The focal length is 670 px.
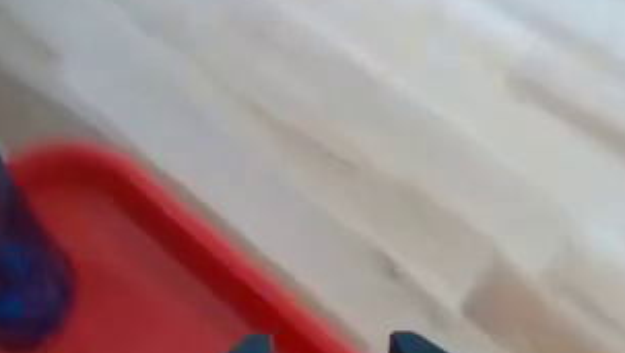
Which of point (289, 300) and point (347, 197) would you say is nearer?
point (289, 300)

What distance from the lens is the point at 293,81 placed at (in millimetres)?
432

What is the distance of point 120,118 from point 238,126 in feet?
0.251

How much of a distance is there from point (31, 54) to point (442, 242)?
299 millimetres

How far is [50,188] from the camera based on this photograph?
1.301ft

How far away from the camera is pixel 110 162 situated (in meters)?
0.386

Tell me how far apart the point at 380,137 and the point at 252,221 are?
0.304 feet

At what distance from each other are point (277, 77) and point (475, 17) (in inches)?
5.24

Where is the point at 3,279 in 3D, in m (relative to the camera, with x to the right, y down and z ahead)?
(-0.138, 0.046, 0.287)

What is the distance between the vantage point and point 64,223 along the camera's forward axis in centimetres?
38.7

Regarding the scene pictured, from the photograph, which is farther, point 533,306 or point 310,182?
point 310,182

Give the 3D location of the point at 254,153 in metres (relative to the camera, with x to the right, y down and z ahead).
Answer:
(-0.035, -0.013, 0.408)

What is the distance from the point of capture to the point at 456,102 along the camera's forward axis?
0.418 m

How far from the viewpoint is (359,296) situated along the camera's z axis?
14.24 inches

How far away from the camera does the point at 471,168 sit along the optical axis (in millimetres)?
396

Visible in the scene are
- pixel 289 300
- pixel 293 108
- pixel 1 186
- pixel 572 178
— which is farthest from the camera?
pixel 293 108

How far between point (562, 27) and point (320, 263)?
21.7cm

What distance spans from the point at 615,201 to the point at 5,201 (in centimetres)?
31.6

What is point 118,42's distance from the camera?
455 millimetres

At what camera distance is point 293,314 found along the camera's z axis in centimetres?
33.7

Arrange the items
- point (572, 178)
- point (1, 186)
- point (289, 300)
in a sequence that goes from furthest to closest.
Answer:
point (572, 178)
point (289, 300)
point (1, 186)

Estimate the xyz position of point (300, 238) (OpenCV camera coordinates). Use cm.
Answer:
(-0.7, 3.6, 38.0)

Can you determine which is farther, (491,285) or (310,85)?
(310,85)
